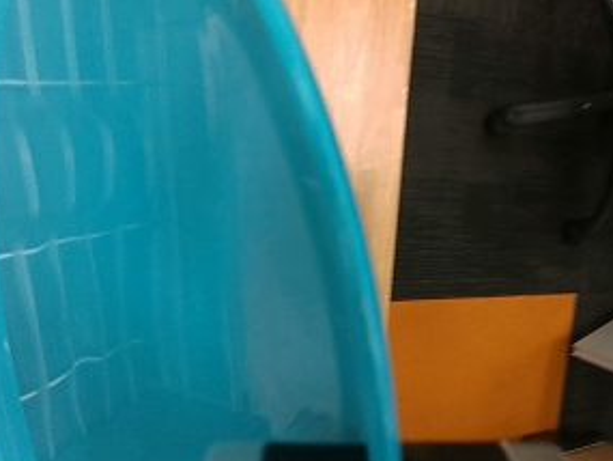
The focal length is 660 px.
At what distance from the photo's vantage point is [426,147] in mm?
1361

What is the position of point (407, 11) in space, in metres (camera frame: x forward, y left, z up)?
(0.469, -0.073, 0.157)

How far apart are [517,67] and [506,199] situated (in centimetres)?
28.9

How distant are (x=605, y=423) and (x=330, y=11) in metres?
1.65

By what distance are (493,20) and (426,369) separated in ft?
2.51

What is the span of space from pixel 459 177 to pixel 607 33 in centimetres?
52.3

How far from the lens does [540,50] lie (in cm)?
144.5

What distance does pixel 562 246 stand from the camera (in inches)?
61.79

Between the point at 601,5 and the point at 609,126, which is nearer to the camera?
the point at 601,5

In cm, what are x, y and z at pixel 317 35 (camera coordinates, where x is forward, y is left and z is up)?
(44.2, -0.7, 13.1)

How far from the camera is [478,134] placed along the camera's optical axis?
1410 mm

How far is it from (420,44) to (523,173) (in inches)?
15.53

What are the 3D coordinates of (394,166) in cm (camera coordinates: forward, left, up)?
(48.5, -6.5, 4.7)

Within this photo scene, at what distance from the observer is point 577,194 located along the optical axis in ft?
5.12

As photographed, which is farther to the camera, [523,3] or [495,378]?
[495,378]

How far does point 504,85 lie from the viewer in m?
1.42

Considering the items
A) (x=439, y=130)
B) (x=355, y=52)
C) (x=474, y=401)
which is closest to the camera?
(x=355, y=52)

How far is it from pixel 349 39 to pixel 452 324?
1108mm

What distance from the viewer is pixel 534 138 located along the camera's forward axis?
1476 mm

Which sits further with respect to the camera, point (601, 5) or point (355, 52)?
point (601, 5)

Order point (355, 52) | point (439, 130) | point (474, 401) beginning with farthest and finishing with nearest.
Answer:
point (474, 401), point (439, 130), point (355, 52)

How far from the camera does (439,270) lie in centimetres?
142.7

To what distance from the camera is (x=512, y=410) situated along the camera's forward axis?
62.41 inches
